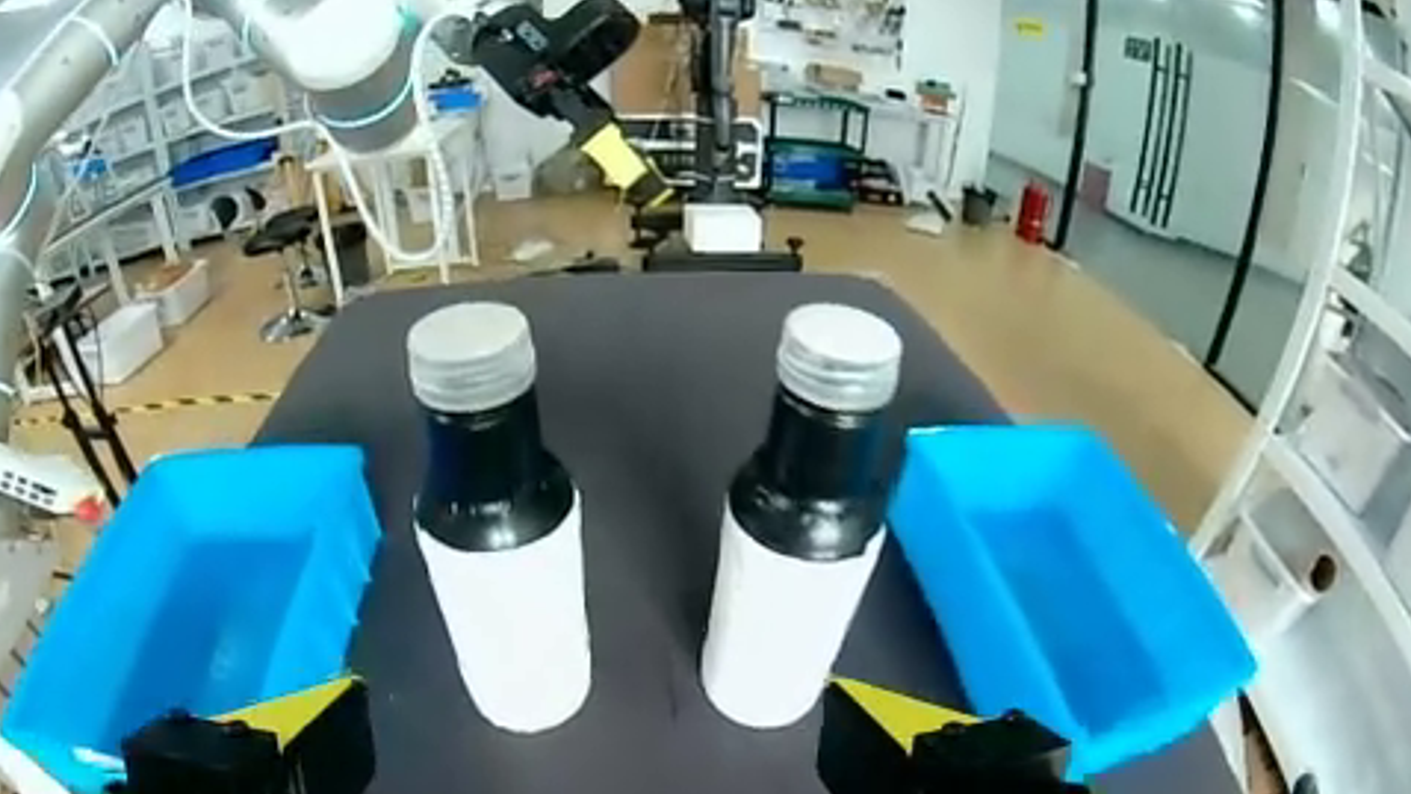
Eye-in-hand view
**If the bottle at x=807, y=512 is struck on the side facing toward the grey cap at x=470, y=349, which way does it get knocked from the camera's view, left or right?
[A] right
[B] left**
[A]

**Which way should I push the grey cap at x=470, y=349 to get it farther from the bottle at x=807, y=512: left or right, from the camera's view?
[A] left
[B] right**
[A]

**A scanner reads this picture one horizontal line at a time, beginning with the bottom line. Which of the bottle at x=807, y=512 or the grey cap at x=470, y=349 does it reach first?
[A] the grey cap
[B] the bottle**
[B]

